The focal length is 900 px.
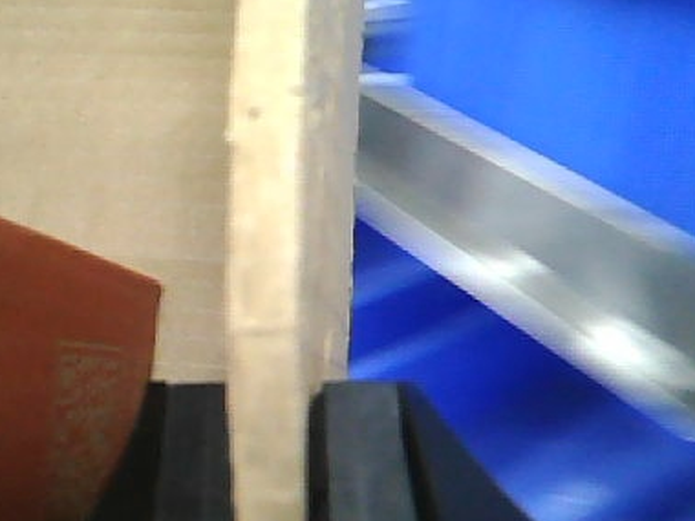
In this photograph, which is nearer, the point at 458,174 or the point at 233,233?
the point at 233,233

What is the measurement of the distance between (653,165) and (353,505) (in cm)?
47.1

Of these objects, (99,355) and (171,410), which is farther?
(99,355)

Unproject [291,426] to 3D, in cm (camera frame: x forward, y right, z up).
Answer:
(8.5, -0.5, -1.6)

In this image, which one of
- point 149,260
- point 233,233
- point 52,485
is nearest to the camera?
point 233,233

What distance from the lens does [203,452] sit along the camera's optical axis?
93 millimetres

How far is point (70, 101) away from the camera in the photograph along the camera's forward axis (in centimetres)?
29.0

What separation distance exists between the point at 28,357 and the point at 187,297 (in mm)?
136

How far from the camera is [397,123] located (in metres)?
0.643

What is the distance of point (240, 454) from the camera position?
8.5 cm

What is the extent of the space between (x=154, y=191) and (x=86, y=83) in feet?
0.145

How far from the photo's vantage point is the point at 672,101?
49.9 cm

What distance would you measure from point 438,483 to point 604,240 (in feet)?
1.559

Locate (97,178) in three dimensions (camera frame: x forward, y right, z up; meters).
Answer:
(0.287, -0.081, 0.027)

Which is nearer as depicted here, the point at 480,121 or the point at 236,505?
the point at 236,505

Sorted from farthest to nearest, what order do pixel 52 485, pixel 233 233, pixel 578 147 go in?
pixel 578 147 > pixel 52 485 > pixel 233 233

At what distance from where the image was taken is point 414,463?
0.092 meters

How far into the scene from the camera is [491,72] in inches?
23.17

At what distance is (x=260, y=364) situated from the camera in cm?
8.3

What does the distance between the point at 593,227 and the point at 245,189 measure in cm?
48.7

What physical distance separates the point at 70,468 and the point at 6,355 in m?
0.034

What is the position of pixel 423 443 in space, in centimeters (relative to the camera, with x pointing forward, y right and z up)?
(9.5, 0.8, -1.9)

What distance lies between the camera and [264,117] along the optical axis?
0.271ft
